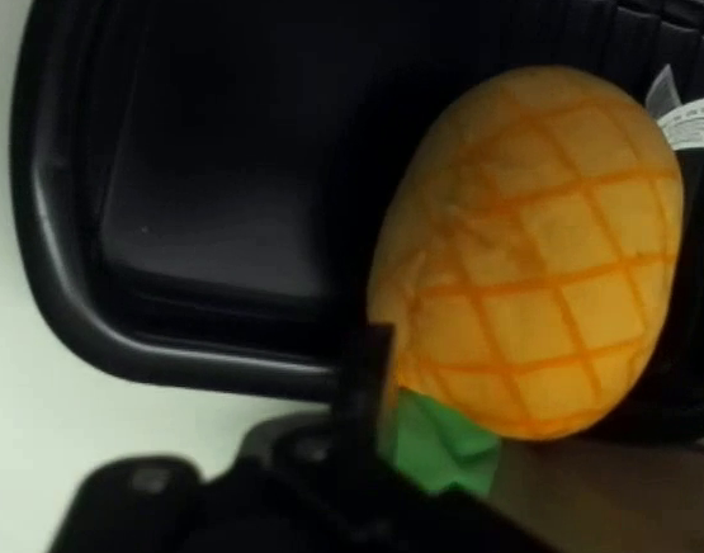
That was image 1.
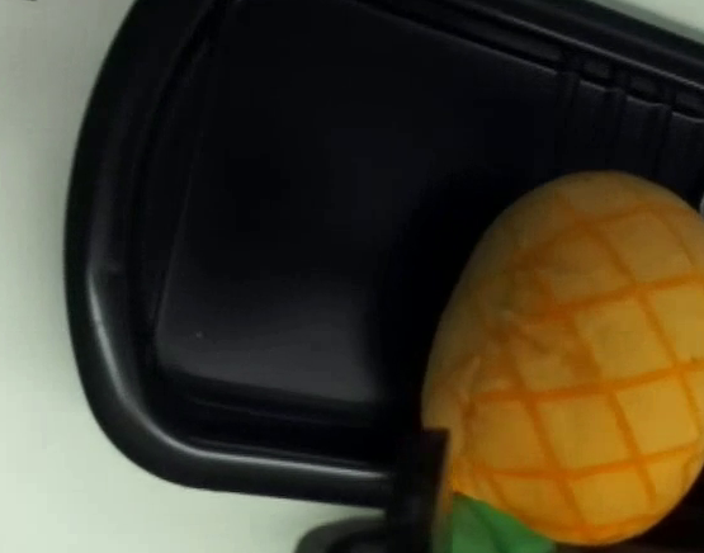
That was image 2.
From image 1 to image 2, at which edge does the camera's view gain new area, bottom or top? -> top
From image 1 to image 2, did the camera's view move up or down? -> up
